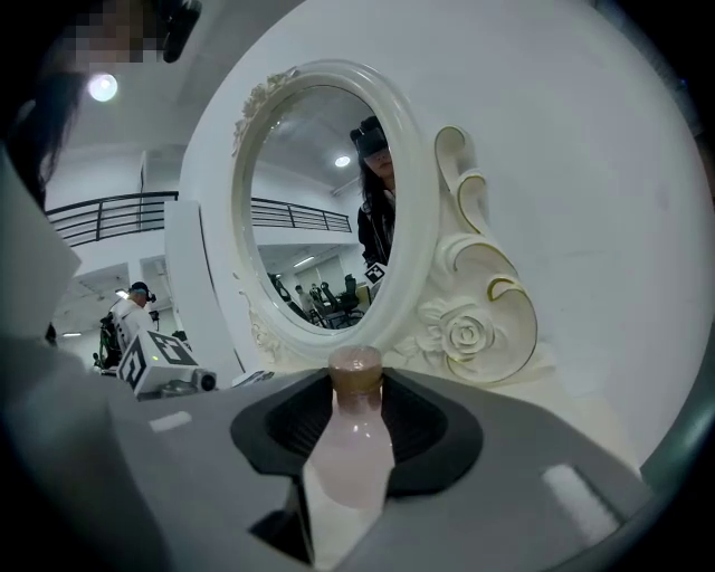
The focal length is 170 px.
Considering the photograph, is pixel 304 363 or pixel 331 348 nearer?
pixel 331 348

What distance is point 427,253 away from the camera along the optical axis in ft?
0.59

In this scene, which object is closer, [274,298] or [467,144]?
[467,144]

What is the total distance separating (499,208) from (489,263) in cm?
5.8

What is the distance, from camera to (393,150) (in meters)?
0.17

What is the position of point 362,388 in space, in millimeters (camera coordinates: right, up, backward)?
(2, -64, -94)

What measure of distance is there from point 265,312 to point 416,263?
1.289 ft

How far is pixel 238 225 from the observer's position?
430mm

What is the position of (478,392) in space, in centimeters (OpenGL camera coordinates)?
(5.8, -5.2, -6.3)

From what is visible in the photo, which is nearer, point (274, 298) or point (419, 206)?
point (419, 206)

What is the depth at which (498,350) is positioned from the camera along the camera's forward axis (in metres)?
0.16

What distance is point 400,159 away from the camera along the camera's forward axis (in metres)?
0.17

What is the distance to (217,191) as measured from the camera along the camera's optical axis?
0.60 m

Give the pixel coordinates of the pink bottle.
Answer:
(351,453)

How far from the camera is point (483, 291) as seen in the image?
0.16m

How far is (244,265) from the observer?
439 mm

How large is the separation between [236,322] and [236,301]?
17.3 cm

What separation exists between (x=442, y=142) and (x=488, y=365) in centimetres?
26.4
